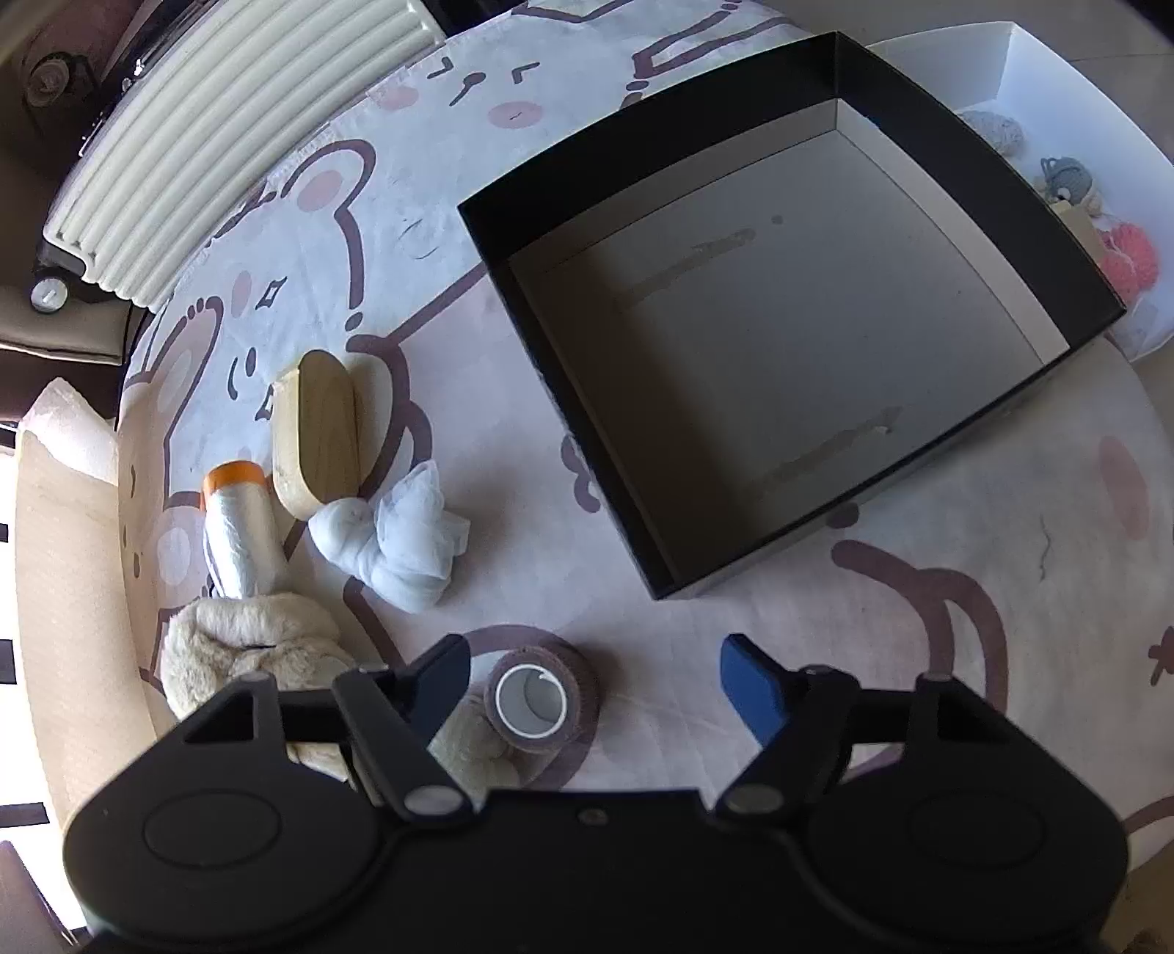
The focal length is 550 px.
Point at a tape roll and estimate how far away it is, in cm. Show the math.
Location: (540, 690)
Opposite edges: (485, 698), (598, 698)
Apparent span = 598 - 485 = 113 px
True span ~ 4.5 cm
Distance = focal length * true span / apparent span = 550 * 4.5 / 113 = 21.9 cm
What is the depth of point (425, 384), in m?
0.271
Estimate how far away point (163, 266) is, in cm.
38.4
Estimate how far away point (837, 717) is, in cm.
7.4
